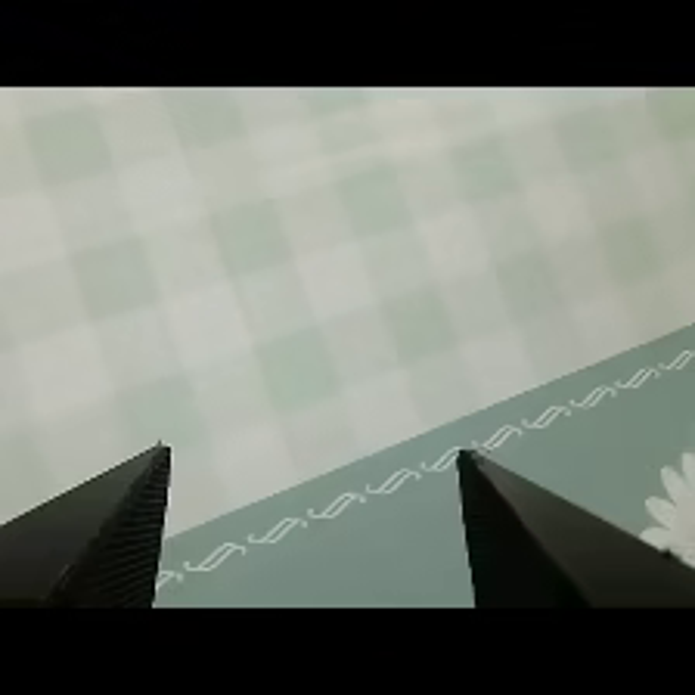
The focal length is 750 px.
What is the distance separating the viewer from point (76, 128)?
40.3cm

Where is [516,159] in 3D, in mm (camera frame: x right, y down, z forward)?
(121, -126, 469)

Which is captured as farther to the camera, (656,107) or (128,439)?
(656,107)

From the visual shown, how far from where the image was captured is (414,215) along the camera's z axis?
0.445 m

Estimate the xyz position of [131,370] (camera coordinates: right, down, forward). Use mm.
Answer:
(-100, 6, 388)

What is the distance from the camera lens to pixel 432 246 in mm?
444

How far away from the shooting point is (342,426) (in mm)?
412

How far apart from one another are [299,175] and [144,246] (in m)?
0.099

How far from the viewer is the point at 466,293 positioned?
0.445 meters

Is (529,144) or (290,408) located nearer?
(290,408)

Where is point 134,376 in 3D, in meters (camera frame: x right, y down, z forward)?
(-0.098, 0.009, 0.388)

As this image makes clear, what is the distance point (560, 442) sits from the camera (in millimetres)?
445

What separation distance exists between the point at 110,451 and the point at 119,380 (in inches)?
1.45

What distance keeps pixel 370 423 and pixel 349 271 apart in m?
0.088

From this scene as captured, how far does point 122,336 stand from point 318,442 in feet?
0.388

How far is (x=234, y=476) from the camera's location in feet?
1.286

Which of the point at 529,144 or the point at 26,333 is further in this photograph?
the point at 529,144

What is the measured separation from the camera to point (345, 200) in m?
0.435

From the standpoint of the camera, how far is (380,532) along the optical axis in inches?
16.02

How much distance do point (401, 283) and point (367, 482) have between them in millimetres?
117

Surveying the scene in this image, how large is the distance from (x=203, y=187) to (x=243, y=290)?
62mm
